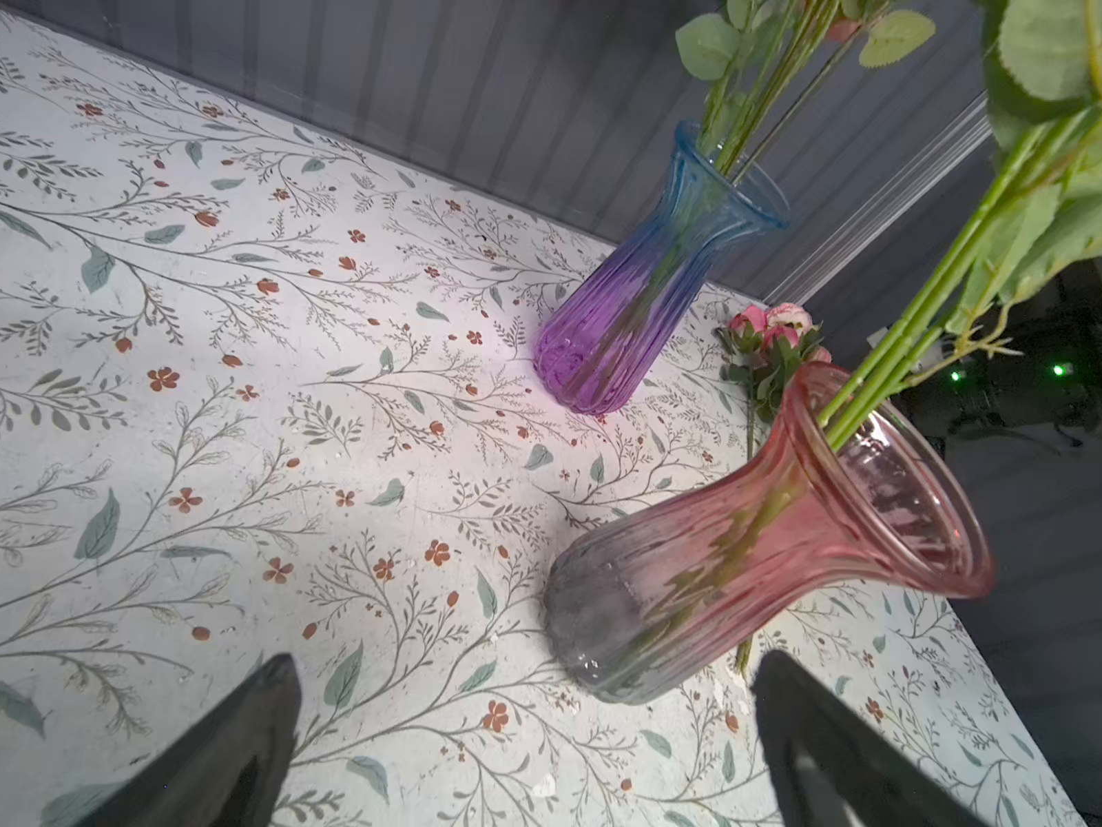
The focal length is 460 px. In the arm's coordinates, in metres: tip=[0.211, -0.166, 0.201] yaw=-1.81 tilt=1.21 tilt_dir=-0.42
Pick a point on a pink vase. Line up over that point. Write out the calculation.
Pink vase: at (666, 587)
Where the gripper would land: (349, 770)
Gap right in the picture ≈ 0.123 m
Gap up in the picture ≈ 0.067 m
Picture right, in the arm's axes = (cos(yaw), sin(yaw)) = (cos(-1.81), sin(-1.81)) = (-0.237, -0.972)
Picture up, in the arm's axes = (-sin(yaw), cos(yaw)) = (0.972, -0.237)
Move = gap right * picture right + gap up * picture up = 0.123 * (-0.237, -0.972) + 0.067 * (0.972, -0.237) = (0.036, -0.135) m
Goal = tip + move = (0.211, -0.166) + (0.036, -0.135) = (0.247, -0.301) m
Distance to move = sqrt(0.036^2 + (-0.135)^2) = 0.140 m
Lined up before the move (within 0.02 m)? 0.140 >= 0.02, so no
